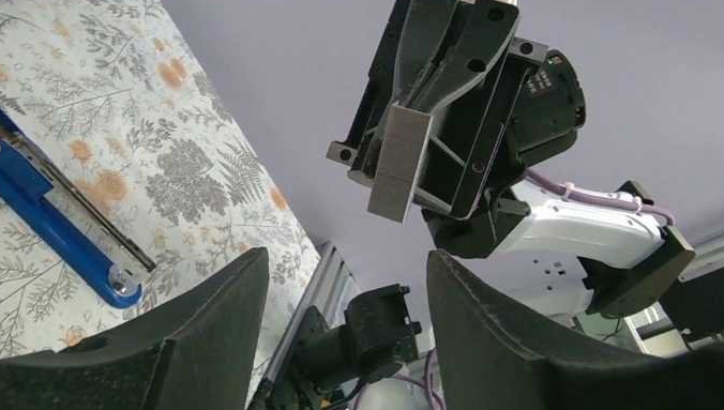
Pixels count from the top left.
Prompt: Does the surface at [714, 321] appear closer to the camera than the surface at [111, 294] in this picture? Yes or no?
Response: no

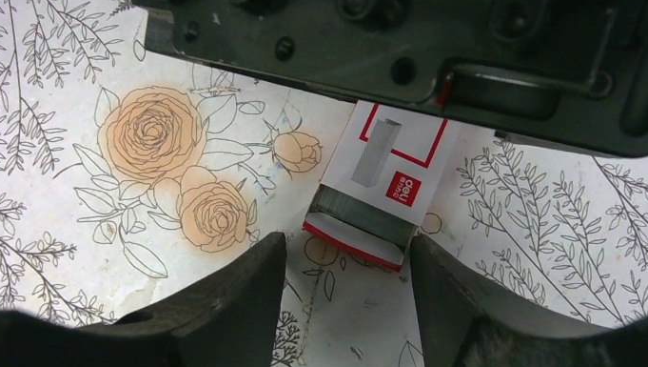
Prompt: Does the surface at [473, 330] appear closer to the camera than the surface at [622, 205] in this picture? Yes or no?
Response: yes

